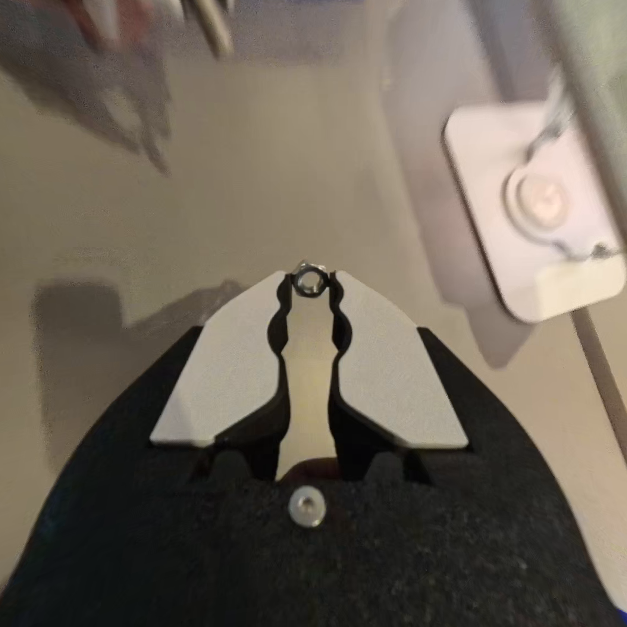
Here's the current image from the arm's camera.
(1) Determine the distance from the spot at pixel (42,100) to the spot at pixel (143,549). (in cm) Reply in plain English.
Solution: A straight line from the spot at pixel (42,100) to the spot at pixel (143,549) would be 32.0 centimeters long.
(2) Determine the distance from the spot at pixel (516,407) to the spot at pixel (239,326). (in cm) Reply in plain English.
Solution: A straight line from the spot at pixel (516,407) to the spot at pixel (239,326) would be 28.9 centimeters long.
(3) Determine the distance from the spot at pixel (81,603) to the spot at pixel (400,84). (in cm) Reply in plain English.
Solution: A straight line from the spot at pixel (81,603) to the spot at pixel (400,84) would be 39.9 centimeters long.
(4) what is distance of the spot at pixel (81,603) to the camera
(in cm) Reply in plain English.
Solution: The camera sees the spot at pixel (81,603) at a depth of 4.1 centimeters.
(5) Say which is more distant from the camera: the spot at pixel (400,84) or the spot at pixel (143,549). Reply in plain English.
Solution: Ranking the spot at pixel (400,84) and the spot at pixel (143,549) by depth, the farther comes out as the spot at pixel (400,84).
(6) If I'm looking through this camera, how far away is the spot at pixel (239,326)? (in cm) Reply in plain English.
Solution: The spot at pixel (239,326) sits 9.4 centimeters from the camera.
(7) nearer the camera? the spot at pixel (42,100) or the spot at pixel (516,407)
Reply in plain English.
Solution: From the camera's viewpoint, the closer of the spot at pixel (42,100) and the spot at pixel (516,407) is the spot at pixel (42,100).
(8) I'd like the distance from the camera to the spot at pixel (598,235). (in cm) Reply in plain English.
Solution: Seen from the camera, the spot at pixel (598,235) lies at a depth of 32.8 centimeters.
